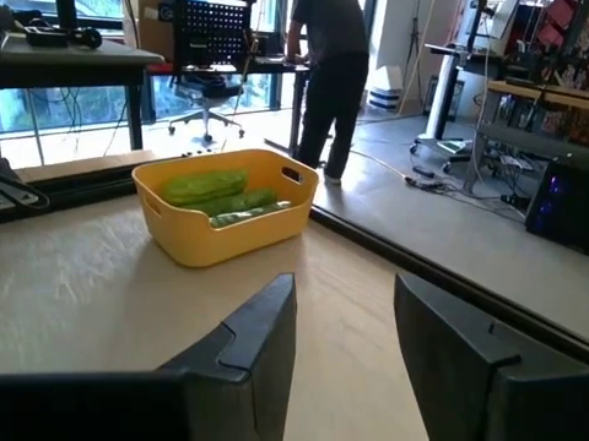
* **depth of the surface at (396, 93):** 5.63 m.
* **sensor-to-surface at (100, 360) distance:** 0.33 m.
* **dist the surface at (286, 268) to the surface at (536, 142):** 2.82 m.
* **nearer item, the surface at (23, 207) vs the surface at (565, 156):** The surface at (23, 207).
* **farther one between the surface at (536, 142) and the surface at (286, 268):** The surface at (536, 142).
